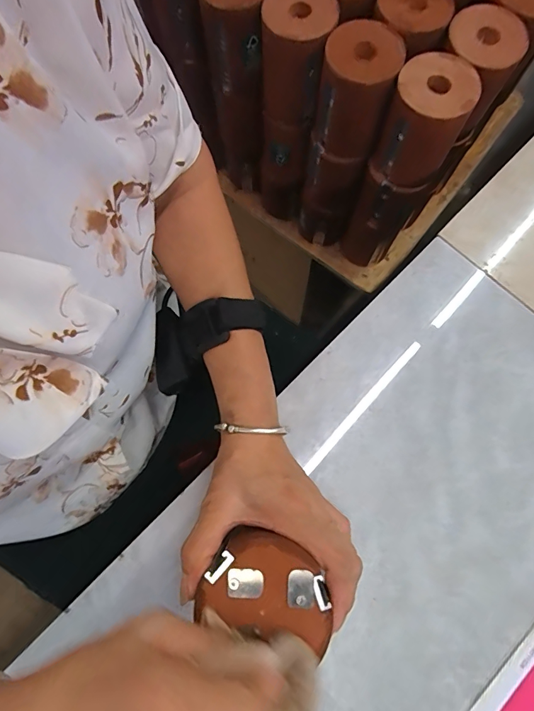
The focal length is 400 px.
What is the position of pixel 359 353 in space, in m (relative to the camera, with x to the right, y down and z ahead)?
(0.084, -0.001, 0.361)

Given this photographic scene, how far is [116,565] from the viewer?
0.321m

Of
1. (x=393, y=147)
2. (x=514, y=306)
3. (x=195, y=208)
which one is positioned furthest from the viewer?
(x=393, y=147)

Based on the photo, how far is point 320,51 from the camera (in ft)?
1.339

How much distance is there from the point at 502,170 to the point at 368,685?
0.492m

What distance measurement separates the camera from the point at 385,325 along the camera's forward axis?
1.209ft

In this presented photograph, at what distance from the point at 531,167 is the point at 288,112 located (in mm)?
283

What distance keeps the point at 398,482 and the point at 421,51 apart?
0.420 meters

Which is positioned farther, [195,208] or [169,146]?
[195,208]

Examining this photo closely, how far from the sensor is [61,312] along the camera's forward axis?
0.185m

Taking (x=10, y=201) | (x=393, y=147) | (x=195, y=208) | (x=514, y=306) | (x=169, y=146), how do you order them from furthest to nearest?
(x=393, y=147) → (x=514, y=306) → (x=195, y=208) → (x=169, y=146) → (x=10, y=201)

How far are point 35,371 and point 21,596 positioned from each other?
1.175ft

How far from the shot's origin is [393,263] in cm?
67.1

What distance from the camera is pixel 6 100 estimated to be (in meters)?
0.157

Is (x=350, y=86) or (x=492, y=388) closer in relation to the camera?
(x=492, y=388)

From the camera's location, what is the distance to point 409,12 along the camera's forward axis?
403mm

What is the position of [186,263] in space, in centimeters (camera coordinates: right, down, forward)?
(-6.0, -6.9, 29.7)

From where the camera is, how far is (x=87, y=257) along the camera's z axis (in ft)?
0.662

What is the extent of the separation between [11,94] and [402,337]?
12.48 inches

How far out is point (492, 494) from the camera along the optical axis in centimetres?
33.1

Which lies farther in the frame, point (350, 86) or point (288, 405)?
point (350, 86)

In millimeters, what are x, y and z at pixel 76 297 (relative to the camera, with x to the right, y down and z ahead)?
(-92, -28, 192)

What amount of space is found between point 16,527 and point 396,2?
0.619 meters
